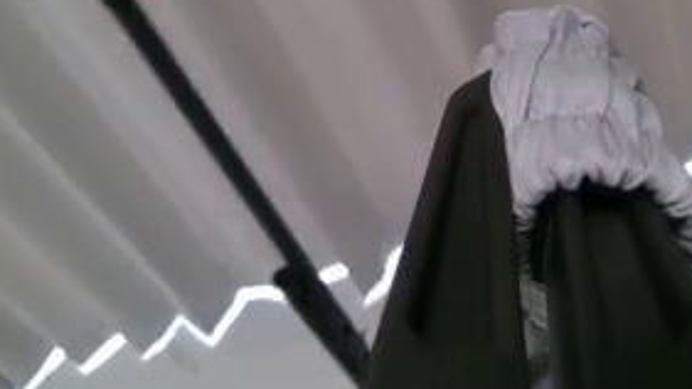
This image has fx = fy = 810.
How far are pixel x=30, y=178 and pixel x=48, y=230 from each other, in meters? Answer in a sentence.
The actual distance between pixel x=30, y=178 and pixel x=48, y=230 is close to 0.134 meters.
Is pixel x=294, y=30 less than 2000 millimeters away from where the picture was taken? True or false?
true
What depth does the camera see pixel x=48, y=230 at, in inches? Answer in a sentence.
The camera is separated from pixel x=48, y=230 by 66.3 inches.
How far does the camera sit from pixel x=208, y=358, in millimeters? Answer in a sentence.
From the lens, pixel x=208, y=358 is about 1821 millimeters away.
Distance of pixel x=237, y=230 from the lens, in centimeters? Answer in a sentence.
The camera is separated from pixel x=237, y=230 by 170.7 centimeters.
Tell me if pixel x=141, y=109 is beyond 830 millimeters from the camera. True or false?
true
